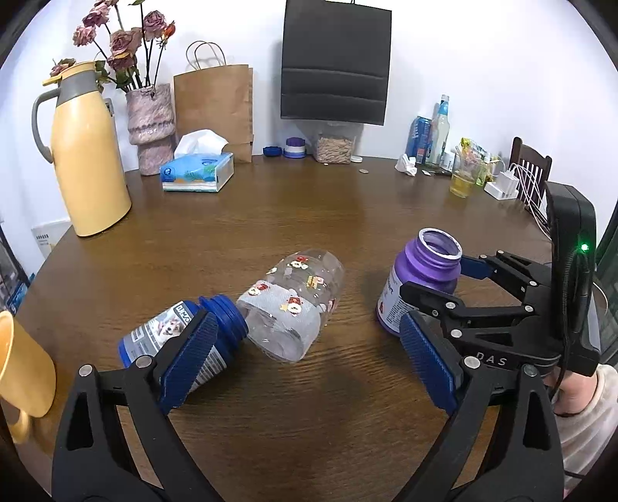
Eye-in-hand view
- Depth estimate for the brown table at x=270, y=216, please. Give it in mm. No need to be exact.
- Approx. 373mm
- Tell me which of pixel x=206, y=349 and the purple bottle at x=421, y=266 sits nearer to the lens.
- Pixel x=206, y=349
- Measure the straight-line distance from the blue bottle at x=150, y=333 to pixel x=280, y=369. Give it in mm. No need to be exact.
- Approx. 109mm
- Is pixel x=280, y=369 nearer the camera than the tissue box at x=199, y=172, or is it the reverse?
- Pixel x=280, y=369
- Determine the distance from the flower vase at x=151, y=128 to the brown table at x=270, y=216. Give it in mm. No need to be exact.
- Approx. 402mm
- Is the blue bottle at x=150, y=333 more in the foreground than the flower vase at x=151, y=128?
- Yes
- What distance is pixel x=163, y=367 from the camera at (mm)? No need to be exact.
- Approx. 66mm
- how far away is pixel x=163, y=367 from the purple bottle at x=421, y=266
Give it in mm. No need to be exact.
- Approx. 180mm
